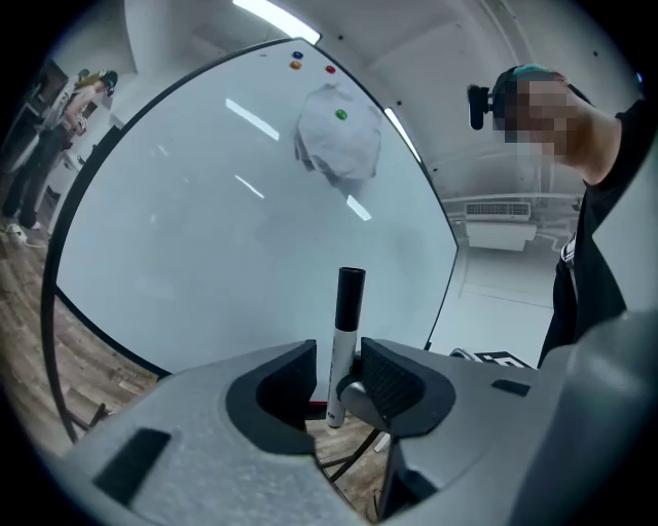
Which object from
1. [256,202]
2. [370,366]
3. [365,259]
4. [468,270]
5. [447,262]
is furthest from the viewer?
[468,270]

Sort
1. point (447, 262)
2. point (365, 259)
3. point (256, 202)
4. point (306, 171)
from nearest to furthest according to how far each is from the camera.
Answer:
point (256, 202) < point (306, 171) < point (365, 259) < point (447, 262)

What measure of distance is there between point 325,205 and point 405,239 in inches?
11.77

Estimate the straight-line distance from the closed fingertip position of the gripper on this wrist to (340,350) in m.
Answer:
0.014

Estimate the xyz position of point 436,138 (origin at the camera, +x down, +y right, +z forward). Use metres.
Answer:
(-1.553, 1.291, 1.407)

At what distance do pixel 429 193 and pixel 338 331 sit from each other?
2.246ft

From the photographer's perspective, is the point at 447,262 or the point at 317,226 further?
the point at 447,262

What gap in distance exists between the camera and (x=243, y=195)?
0.753 feet

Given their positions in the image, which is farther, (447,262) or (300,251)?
(447,262)

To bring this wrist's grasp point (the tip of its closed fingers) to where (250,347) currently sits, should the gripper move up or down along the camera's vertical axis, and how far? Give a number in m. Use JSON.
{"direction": "down", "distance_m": 0.109}

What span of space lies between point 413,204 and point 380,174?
0.182 meters

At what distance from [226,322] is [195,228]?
16.5 cm

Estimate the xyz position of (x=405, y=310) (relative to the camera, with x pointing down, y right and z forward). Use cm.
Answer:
(17.3, 25.8, 50.8)

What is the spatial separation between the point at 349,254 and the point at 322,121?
1.042 ft

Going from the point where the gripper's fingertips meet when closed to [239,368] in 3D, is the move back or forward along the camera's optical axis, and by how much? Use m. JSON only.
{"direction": "back", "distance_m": 0.049}

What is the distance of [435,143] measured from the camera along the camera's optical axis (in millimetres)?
1475

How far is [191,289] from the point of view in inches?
7.78

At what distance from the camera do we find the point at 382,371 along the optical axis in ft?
0.247

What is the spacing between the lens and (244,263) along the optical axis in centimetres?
24.2

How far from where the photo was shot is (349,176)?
305 mm

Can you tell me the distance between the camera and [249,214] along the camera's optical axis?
239 mm

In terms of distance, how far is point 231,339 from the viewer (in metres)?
0.234

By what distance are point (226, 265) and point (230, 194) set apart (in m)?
0.118

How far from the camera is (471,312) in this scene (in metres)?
1.693

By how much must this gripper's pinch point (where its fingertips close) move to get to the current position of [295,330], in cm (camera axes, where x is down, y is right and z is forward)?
(8.7, -8.4, 18.9)

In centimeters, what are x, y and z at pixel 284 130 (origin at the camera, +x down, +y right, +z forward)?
(-26.3, -9.7, 24.8)

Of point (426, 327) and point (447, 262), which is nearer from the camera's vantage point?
point (426, 327)
